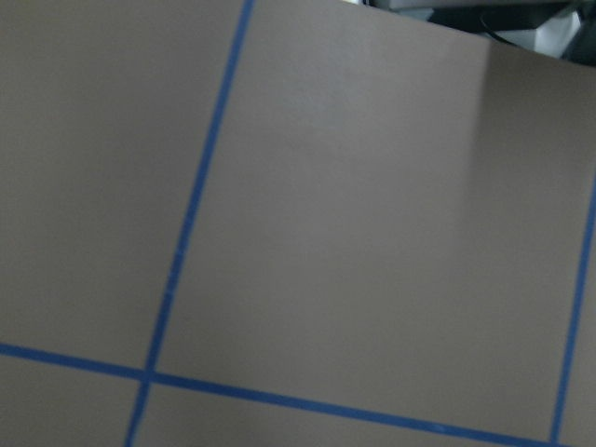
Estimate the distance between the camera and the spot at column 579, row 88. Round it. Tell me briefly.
46 cm, roughly.

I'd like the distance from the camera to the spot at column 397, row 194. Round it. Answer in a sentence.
The camera is 43 cm from the spot at column 397, row 194.

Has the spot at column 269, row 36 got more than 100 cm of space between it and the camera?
no

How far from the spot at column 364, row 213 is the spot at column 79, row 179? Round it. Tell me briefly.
Roughly 27 cm.

